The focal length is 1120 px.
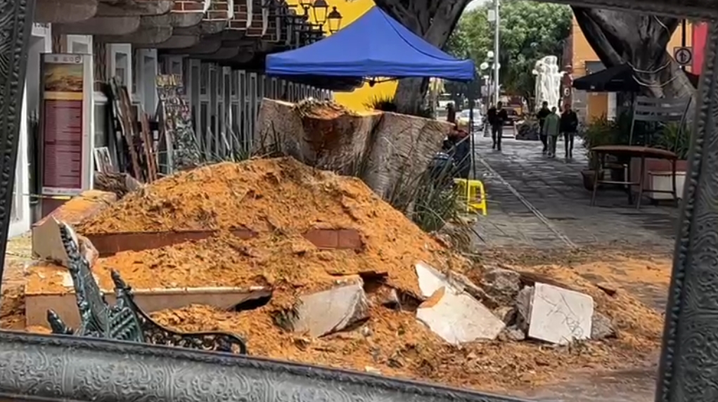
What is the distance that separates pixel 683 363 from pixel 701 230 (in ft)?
0.97

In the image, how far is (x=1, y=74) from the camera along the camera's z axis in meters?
2.51

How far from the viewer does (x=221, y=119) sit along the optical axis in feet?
72.8

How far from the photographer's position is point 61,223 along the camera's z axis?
5474 millimetres

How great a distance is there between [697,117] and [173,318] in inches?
160

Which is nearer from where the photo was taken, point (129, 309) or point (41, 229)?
point (129, 309)

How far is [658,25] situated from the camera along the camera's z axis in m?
17.7

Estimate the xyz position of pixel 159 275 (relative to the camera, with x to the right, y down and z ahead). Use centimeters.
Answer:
(-113, 43, 636)

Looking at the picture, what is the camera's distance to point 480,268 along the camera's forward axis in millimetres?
7791

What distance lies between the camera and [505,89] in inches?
2062

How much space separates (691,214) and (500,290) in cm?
499

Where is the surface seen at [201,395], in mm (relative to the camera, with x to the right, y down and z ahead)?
(-351, 433, 2492)

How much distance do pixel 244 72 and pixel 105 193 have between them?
1934 cm

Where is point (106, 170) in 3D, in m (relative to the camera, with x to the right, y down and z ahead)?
(-2.65, -0.32, 11.75)

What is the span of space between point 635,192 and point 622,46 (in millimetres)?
3126

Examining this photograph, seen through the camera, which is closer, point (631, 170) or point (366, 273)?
point (366, 273)

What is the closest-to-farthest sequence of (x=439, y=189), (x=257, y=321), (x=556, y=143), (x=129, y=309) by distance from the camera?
(x=129, y=309) < (x=257, y=321) < (x=439, y=189) < (x=556, y=143)

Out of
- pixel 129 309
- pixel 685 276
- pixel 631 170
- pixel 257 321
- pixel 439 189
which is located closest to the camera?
pixel 685 276

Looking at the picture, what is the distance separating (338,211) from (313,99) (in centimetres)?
127

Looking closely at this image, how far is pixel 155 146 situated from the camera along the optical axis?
47.6 feet

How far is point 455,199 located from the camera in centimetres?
898

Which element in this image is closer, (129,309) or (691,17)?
(691,17)

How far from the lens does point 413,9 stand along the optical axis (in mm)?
18428
